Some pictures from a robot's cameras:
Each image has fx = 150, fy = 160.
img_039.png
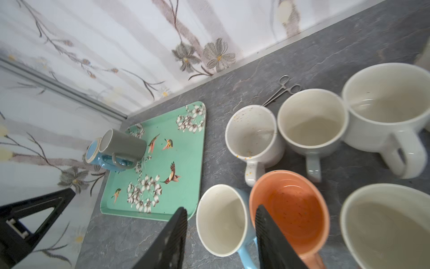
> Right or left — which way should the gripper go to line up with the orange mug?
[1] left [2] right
[2] right
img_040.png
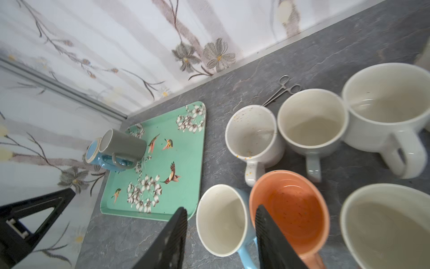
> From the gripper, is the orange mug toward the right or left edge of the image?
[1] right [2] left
[1] right
